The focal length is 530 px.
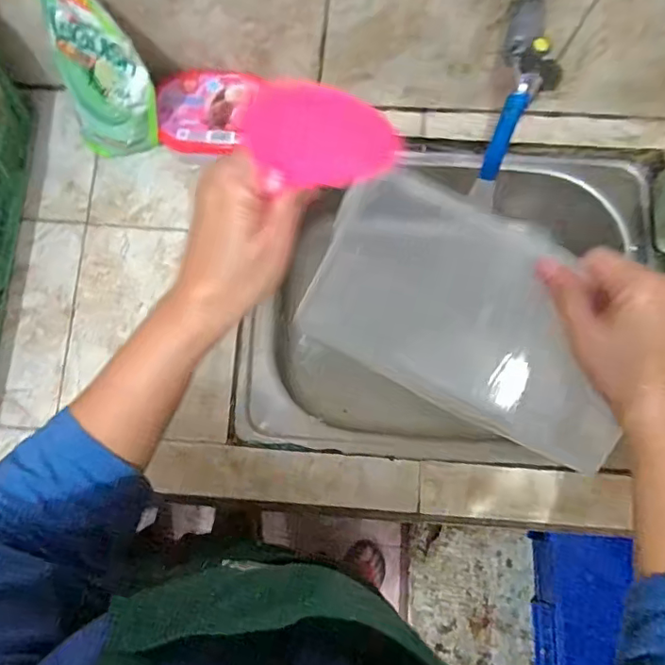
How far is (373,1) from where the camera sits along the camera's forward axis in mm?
555

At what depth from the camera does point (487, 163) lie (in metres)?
0.544

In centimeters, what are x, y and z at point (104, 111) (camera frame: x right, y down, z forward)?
(-26.2, -24.7, 59.2)

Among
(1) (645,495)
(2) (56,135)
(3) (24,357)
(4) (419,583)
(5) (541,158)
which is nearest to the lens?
(1) (645,495)

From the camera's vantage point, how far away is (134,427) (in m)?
0.319

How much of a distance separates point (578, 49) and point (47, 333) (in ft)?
2.104

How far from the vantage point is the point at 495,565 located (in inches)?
47.73

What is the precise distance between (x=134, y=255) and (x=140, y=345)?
1.086 ft

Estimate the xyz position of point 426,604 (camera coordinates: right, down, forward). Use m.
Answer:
(0.205, 0.617, 1.178)

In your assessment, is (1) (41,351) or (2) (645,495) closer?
(2) (645,495)

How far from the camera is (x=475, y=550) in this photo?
121.4 centimetres

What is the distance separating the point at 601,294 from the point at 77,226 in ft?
1.774

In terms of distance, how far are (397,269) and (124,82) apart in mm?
404

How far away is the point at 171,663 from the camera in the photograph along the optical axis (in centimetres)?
20.9

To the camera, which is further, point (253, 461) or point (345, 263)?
point (345, 263)

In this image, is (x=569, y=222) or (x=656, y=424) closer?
(x=656, y=424)

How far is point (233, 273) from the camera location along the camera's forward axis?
0.306m

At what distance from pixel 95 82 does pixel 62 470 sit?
1.469ft

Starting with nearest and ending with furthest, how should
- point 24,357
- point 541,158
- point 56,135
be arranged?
point 24,357, point 56,135, point 541,158

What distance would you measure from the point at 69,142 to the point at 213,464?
0.434 meters

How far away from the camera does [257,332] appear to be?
62.1 centimetres

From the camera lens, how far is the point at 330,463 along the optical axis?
561 mm

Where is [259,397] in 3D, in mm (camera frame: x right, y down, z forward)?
(-87, 78, 601)
